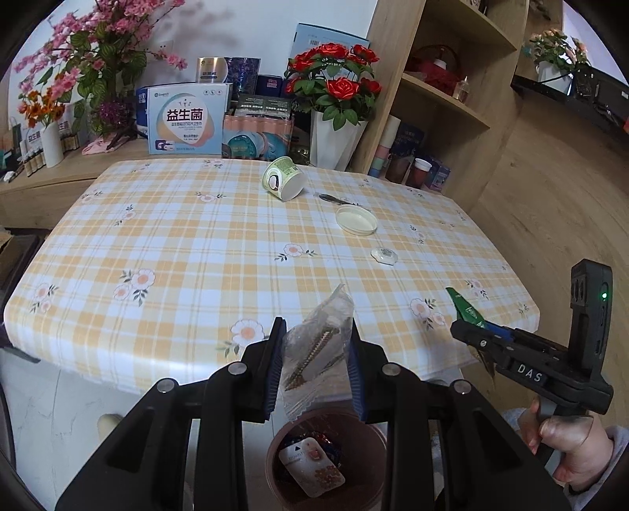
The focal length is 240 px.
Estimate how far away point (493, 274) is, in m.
0.500
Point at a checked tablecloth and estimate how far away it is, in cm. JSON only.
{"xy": [197, 244], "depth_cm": 34.9}
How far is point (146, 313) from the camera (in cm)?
24.6
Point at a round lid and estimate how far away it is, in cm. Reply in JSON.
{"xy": [357, 220], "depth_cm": 50.0}
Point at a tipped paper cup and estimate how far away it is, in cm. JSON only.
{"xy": [283, 179], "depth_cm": 44.2}
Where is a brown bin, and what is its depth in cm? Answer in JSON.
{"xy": [374, 444], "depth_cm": 41.3}
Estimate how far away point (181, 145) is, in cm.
62.7
